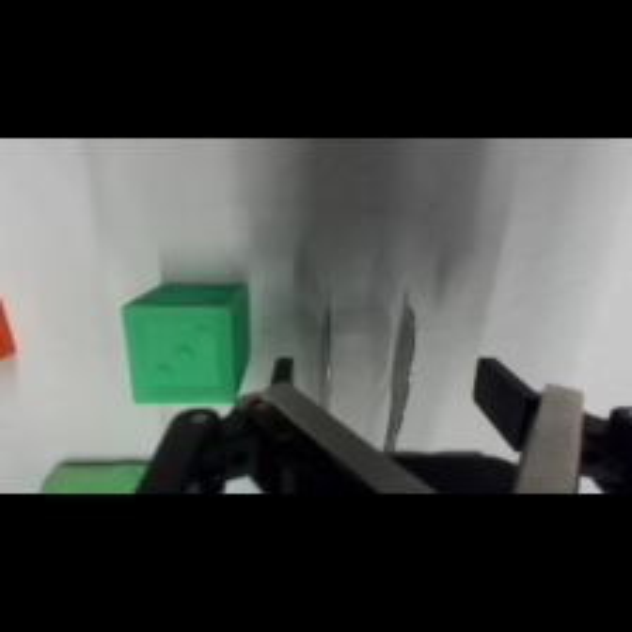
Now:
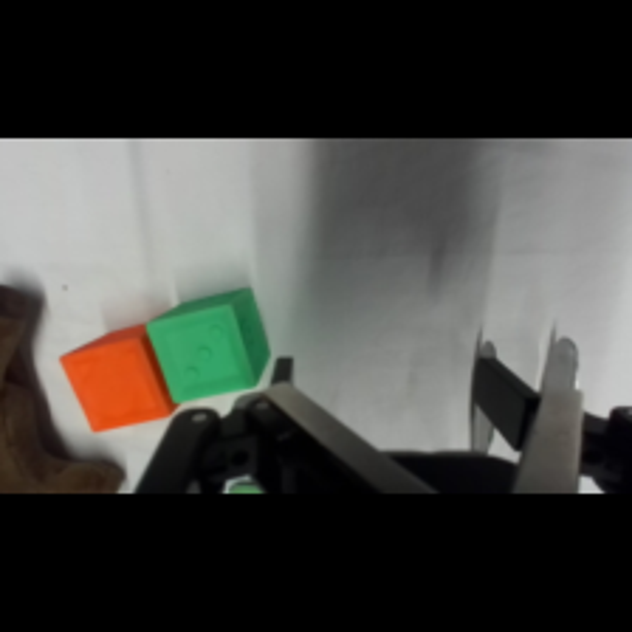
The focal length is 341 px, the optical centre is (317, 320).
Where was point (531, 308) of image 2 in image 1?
[382, 275]
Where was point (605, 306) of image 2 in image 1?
[457, 276]
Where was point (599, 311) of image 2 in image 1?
[451, 282]
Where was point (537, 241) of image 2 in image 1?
[386, 199]
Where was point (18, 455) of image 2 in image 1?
out of view
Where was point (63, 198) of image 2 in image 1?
out of view
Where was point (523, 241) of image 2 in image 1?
[371, 197]
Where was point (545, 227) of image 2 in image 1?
[395, 183]
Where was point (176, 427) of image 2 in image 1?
on the gripper
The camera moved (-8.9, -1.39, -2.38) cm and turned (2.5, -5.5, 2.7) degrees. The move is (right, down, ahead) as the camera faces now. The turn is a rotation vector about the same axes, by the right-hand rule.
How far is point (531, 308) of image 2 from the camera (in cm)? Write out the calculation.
Match in image 1: (382, 275)
Lens distortion: small
Without the rotation = (382, 275) rotated by (-2.5, 5.5, -2.7) degrees = (414, 285)
Shift in x = 414 − 531 = -117 px
Pixels from centre = 414 − 317 = 97 px
Depth = (focal length × move right − pixels from centre × move ahead) / shift = (341 × (-8.9) − 97 × (-2.38)) / (-117) = (-3034.9 − (-230.86)) / (-117) = -2804.04 / (-117) = 24.0 cm
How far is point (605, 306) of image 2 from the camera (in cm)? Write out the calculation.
Match in image 1: (457, 276)
Lens distortion: small
Without the rotation = (457, 276) rotated by (-2.5, 5.5, -2.7) degrees = (494, 282)
Shift in x = 494 − 605 = -111 px
Pixels from centre = 494 − 317 = 177 px
Depth = (focal length × move right − pixels from centre × move ahead) / shift = (341 × (-8.9) − 177 × (-2.38)) / (-111) = (-3034.9 − (-421.26)) / (-111) = -2613.64 / (-111) = 23.5 cm
